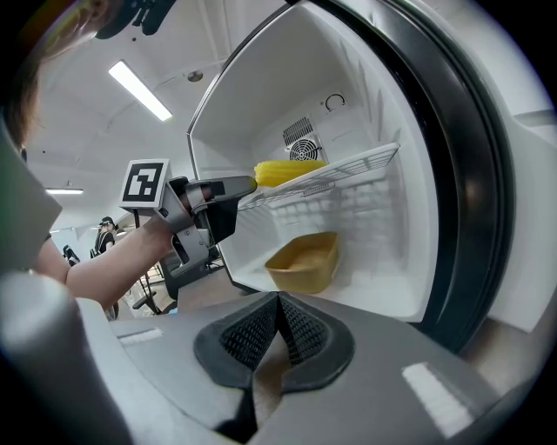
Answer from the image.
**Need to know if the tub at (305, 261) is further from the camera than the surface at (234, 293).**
no

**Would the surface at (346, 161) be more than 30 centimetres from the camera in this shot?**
no

